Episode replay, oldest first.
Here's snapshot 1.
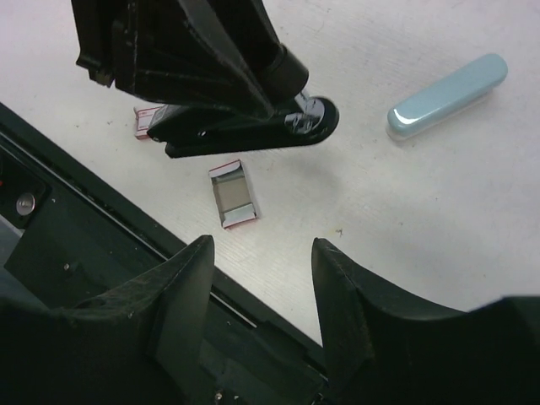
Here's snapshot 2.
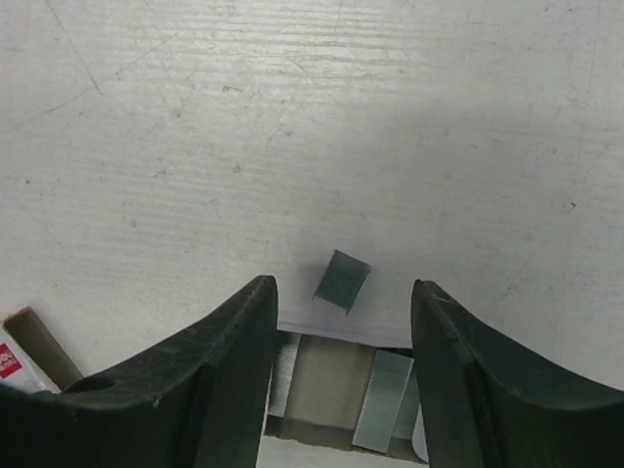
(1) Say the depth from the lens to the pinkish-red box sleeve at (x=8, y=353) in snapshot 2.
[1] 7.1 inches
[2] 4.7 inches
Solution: [1] 7.1 inches
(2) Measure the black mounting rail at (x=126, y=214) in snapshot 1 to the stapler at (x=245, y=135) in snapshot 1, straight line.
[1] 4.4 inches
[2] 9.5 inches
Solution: [2] 9.5 inches
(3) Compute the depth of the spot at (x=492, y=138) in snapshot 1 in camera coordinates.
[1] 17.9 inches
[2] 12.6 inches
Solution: [2] 12.6 inches
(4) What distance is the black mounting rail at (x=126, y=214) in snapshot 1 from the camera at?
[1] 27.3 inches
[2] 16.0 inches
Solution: [2] 16.0 inches
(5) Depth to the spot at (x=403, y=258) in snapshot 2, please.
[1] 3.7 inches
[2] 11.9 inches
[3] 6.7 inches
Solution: [3] 6.7 inches
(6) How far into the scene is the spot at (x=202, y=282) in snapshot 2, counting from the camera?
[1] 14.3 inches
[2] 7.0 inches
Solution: [2] 7.0 inches
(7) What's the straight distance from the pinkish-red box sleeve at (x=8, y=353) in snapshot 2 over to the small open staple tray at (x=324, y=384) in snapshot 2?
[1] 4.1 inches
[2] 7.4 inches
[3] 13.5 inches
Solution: [1] 4.1 inches
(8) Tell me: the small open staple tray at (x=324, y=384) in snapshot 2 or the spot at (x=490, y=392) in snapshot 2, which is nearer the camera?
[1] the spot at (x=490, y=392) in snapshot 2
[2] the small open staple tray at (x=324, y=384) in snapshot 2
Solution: [1] the spot at (x=490, y=392) in snapshot 2
